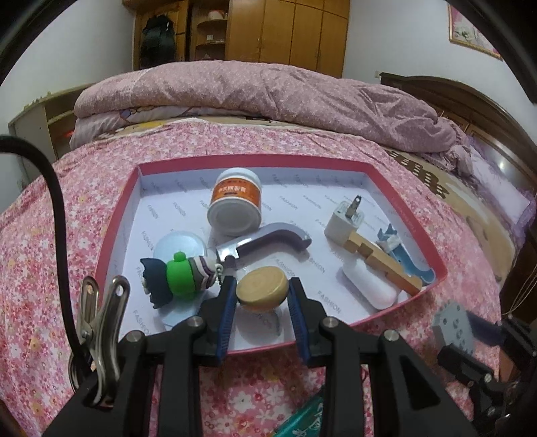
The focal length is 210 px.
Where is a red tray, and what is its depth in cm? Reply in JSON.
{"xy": [407, 219], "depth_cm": 18.3}
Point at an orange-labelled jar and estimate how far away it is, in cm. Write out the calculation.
Pixel: (235, 205)
Opposite edges: (210, 202), (261, 202)
Size in pixels = 261 - 210 = 51 px
Real size ~ 3.7 cm
Distance = focal length * real size / size in pixels = 210 * 3.7 / 51 = 15.2 cm
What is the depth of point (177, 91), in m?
0.48
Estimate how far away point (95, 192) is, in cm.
19.3
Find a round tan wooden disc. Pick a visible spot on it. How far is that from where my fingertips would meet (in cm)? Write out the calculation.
Where the fingertips would meet: pixel (259, 283), depth ~ 13.1 cm
Round tan wooden disc: pixel (262, 290), depth ~ 10.7 cm
Ahead = object depth - fingertip depth = 10.7 - 13.1 = -2.4 cm
Right of the fingertips ~ 0.2 cm
Down from the fingertips ~ -0.3 cm
Total distance = sqrt(ahead**2 + right**2 + down**2) = sqrt((-2.4)**2 + 0.2**2 + (-0.3)**2) = 2.4 cm
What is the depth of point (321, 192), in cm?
22.4
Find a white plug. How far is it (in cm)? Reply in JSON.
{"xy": [344, 222], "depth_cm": 15.7}
